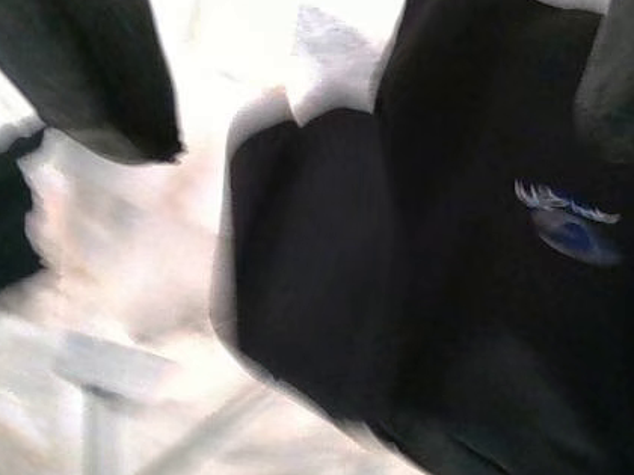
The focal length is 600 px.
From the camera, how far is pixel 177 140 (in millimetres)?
103

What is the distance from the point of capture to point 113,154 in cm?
9.0

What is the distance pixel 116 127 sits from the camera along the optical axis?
0.264 ft

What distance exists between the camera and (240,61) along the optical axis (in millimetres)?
847

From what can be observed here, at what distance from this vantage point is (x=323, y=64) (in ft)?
2.685

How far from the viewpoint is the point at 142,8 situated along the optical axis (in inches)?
3.19

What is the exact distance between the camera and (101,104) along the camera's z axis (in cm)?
7.5

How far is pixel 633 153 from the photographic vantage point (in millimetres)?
93
